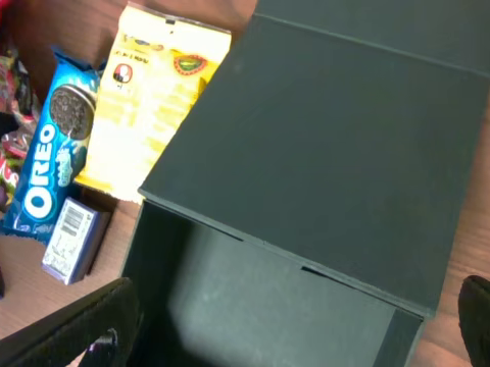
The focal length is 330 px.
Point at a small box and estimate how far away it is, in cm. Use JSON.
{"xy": [82, 224], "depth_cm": 30.7}
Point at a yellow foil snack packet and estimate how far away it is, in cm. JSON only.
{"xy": [169, 50], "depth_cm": 28.1}
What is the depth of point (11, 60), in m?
0.334
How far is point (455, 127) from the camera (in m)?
0.231
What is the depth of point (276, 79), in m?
0.255
